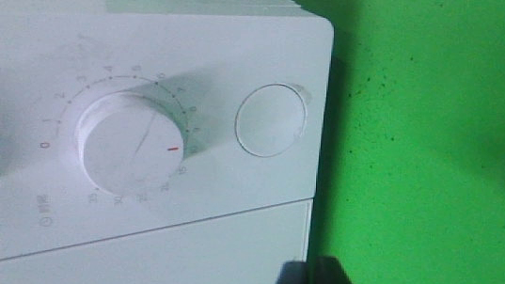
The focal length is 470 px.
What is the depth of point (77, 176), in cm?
18.7
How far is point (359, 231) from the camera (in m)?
0.235
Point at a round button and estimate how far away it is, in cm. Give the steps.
Position in the image: (270, 120)
Endpoints: (243, 147), (297, 93)
Size in the image = √((297 − 243)² + (147 − 93)²) = 76 px
Physical size ≈ 3.5 cm
Distance = focal length × physical size ÷ size in the image = 470 × 3.5 ÷ 76 = 21.6 cm
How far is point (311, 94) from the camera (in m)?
0.219
